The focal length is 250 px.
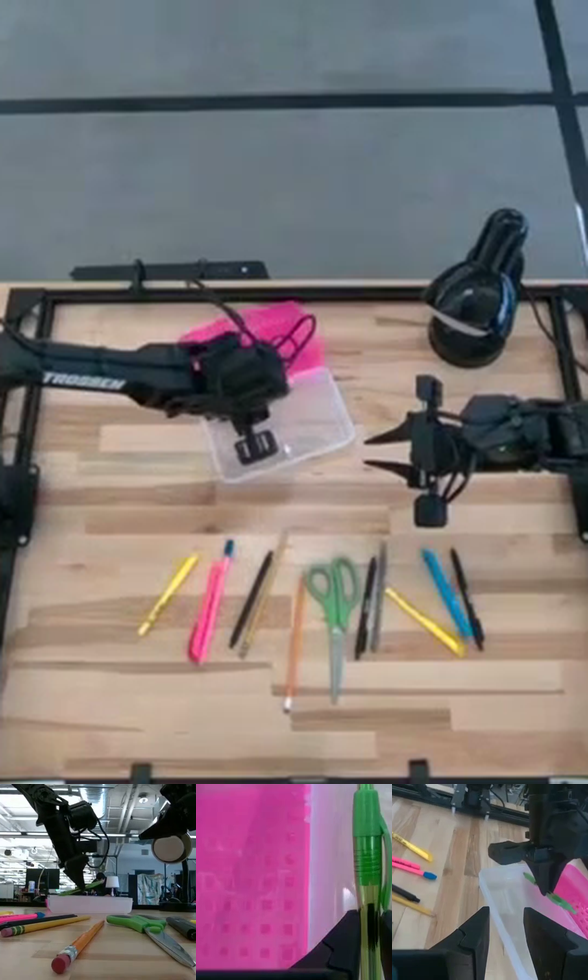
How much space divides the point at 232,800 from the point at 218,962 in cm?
12.5

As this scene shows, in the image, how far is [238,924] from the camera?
0.648 feet

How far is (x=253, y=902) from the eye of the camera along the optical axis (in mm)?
194

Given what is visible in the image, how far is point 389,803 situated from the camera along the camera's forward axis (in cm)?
15.9

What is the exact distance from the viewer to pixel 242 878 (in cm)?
20.1

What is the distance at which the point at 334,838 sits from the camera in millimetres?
164

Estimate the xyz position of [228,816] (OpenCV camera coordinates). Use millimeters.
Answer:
(-51, -52, 214)

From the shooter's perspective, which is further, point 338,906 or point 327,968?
point 338,906

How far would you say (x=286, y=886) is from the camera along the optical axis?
18.5 cm

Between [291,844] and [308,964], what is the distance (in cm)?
13.4

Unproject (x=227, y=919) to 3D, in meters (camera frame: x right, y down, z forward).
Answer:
(-0.048, 0.028, 0.202)

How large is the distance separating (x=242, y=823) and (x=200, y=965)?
112mm

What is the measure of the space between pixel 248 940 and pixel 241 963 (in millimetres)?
17

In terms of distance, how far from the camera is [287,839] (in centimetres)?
19.0

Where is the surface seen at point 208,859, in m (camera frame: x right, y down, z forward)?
(-0.065, -0.018, 0.217)

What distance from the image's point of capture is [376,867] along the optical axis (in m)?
0.090

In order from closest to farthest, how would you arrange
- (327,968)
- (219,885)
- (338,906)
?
(327,968) < (338,906) < (219,885)

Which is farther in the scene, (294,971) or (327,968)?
(327,968)

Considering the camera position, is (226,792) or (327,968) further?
(226,792)

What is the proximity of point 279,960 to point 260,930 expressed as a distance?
0.026 m

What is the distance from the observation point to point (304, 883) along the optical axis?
0.180 meters

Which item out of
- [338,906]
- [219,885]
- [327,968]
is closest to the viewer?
[327,968]

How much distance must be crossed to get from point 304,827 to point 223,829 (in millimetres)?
69
